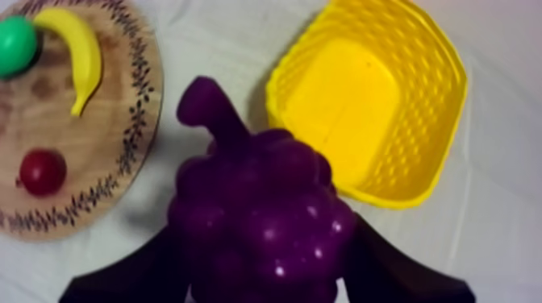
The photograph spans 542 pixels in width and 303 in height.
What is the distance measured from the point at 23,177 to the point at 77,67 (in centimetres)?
12.1

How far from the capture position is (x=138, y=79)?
0.939ft

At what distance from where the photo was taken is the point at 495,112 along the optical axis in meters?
0.40

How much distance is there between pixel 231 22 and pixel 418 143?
0.24 m

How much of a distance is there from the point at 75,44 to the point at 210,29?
0.15 m

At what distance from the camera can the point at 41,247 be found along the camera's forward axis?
256 mm

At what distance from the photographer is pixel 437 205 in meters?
0.35

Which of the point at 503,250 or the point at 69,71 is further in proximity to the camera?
the point at 503,250

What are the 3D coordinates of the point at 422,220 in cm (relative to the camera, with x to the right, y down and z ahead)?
(17.4, 8.3, 34.8)

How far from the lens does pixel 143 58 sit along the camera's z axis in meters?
0.29

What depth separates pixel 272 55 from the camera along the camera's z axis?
13.23 inches

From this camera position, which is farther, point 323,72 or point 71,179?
point 323,72

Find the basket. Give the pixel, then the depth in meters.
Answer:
[372,105], 0.349 meters

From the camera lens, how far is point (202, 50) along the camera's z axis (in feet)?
1.05

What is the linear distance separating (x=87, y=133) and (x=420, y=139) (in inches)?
13.62

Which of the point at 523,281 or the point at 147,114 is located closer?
the point at 147,114

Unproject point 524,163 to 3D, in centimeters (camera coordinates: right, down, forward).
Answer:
(40.4, 1.9, 40.1)

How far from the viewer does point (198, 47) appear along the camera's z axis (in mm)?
320
